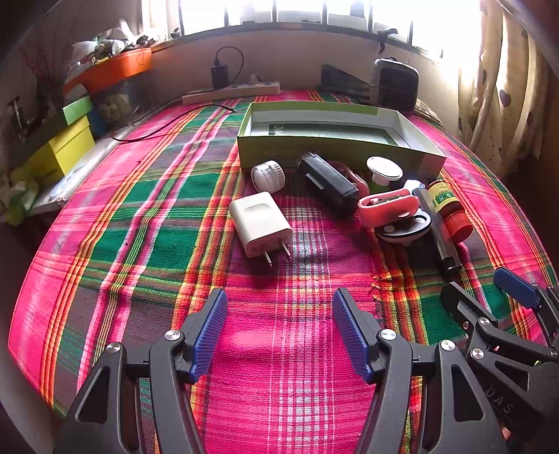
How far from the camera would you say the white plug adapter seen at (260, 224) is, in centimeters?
13.7

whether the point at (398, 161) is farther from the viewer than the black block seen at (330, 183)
yes

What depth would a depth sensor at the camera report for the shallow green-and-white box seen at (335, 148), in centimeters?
19.1

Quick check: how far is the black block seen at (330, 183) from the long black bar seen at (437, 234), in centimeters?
9.5

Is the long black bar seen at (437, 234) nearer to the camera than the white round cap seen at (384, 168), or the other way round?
long black bar

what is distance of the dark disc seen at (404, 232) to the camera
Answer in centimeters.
13.2

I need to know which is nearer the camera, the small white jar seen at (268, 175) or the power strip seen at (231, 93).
small white jar

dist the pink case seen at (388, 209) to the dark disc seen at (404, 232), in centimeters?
2.1

